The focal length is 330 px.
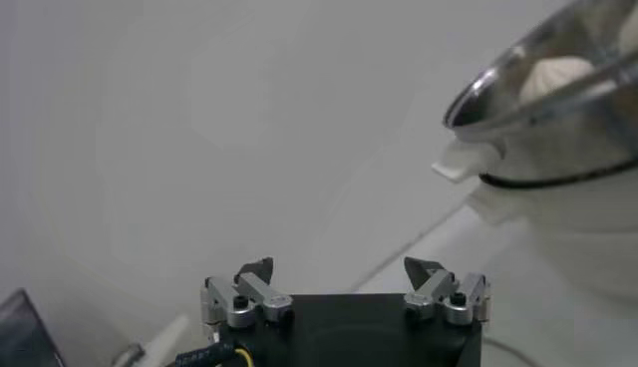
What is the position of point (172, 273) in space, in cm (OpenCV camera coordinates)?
(-32.5, 18.9, 70.9)

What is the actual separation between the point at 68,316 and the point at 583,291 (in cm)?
95.4

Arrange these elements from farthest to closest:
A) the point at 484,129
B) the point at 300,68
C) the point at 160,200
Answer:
the point at 160,200 > the point at 300,68 > the point at 484,129

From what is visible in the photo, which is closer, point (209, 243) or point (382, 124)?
point (382, 124)

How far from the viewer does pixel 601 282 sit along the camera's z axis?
11.64 inches

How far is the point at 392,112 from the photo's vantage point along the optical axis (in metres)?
0.635

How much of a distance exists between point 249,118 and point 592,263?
562mm

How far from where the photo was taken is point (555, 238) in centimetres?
30.6

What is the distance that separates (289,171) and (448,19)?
0.412 meters

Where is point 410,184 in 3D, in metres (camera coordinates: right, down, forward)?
(0.178, -0.003, 0.662)

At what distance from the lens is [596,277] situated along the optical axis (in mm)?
296

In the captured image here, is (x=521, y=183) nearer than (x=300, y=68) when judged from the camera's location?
Yes

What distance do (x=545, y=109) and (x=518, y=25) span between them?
494 millimetres

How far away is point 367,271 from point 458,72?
1.432ft

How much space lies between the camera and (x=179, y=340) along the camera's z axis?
2.404 feet

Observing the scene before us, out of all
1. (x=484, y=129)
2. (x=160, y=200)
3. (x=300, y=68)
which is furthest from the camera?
(x=160, y=200)

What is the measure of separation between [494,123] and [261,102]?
47.3 centimetres

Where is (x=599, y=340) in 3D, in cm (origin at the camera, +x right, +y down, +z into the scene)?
(24.7, 13.7, 28.9)

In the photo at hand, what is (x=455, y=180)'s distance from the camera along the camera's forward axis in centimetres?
29.6

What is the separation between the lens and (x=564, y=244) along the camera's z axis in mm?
300

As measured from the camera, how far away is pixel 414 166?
2.147ft

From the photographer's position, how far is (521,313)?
0.367 metres

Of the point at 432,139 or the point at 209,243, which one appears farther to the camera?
the point at 209,243
